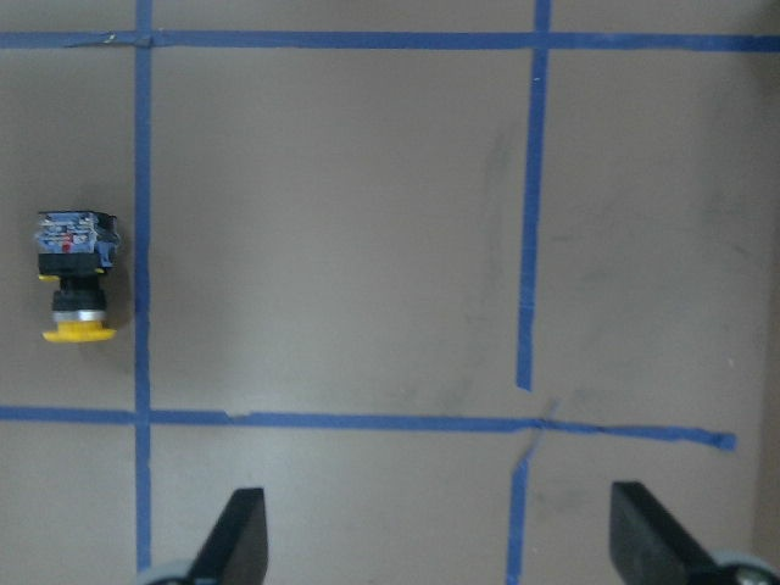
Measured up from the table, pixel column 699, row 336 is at 0.0 cm.
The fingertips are 19.4 cm off the table.
